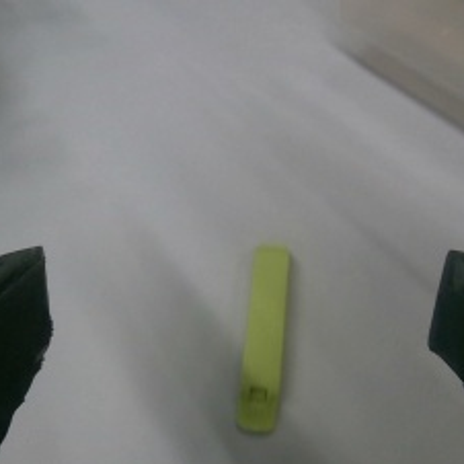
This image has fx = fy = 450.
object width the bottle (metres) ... Bottle not found
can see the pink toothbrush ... No
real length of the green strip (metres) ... 0.066
